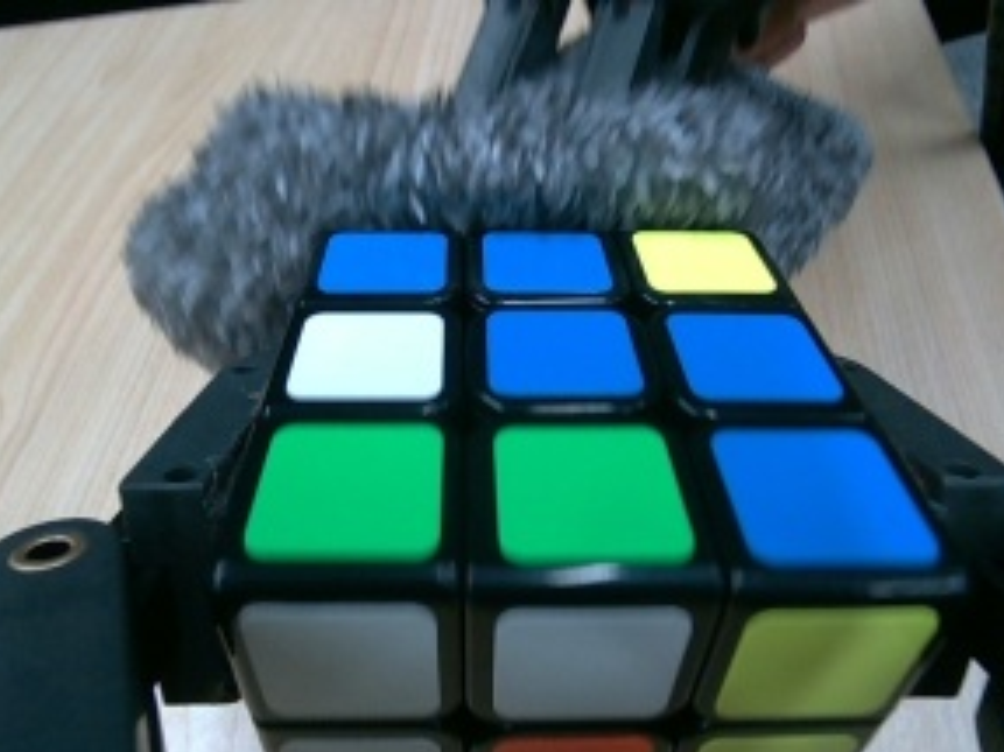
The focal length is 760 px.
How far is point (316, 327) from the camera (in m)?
0.085
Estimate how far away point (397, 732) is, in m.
0.072
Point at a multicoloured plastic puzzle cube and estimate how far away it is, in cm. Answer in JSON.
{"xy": [603, 582], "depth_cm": 6.1}
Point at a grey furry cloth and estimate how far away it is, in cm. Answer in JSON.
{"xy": [348, 148], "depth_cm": 11.5}
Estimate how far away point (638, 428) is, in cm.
7.4
